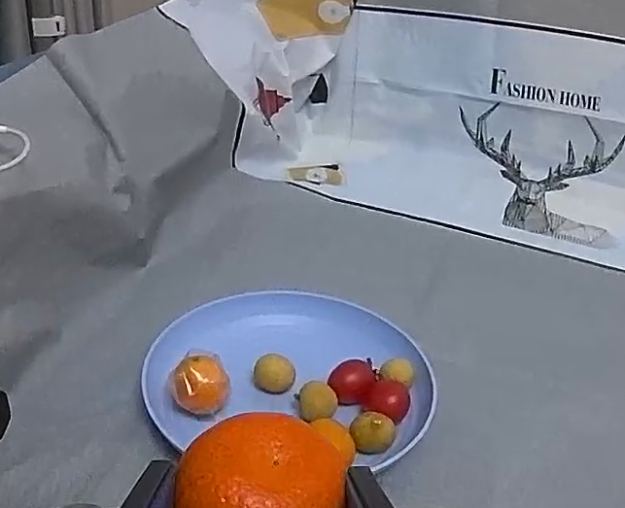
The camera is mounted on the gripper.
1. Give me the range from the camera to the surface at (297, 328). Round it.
Seen from the camera, the surface at (297, 328) lies at a depth of 54 cm.
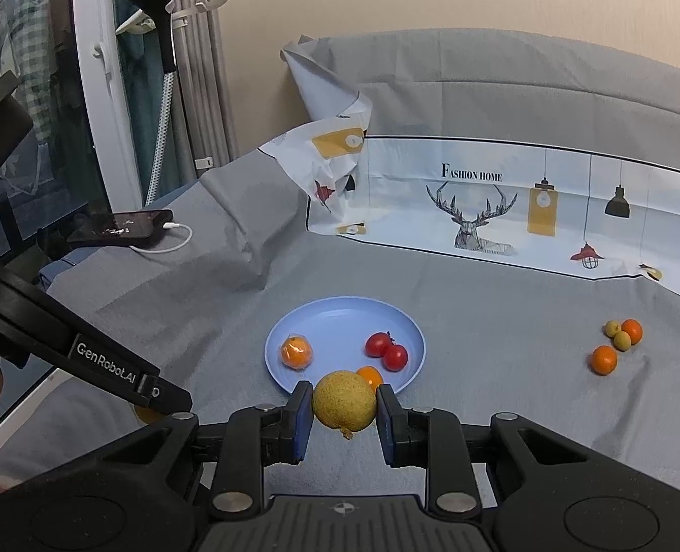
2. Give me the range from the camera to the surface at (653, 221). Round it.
Seen from the camera, the surface at (653, 221) lies at a depth of 56 cm.
